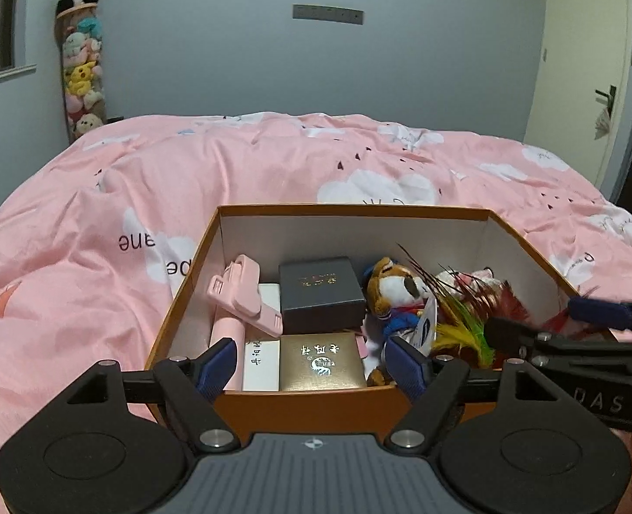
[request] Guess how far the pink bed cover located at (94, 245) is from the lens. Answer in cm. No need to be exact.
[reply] Somewhere near 30 cm.
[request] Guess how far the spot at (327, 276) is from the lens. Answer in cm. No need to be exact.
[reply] Somewhere near 30 cm.
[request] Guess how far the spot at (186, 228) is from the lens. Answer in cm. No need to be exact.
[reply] Somewhere near 36 cm.
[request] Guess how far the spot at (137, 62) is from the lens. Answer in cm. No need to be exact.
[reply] Somewhere near 147 cm.
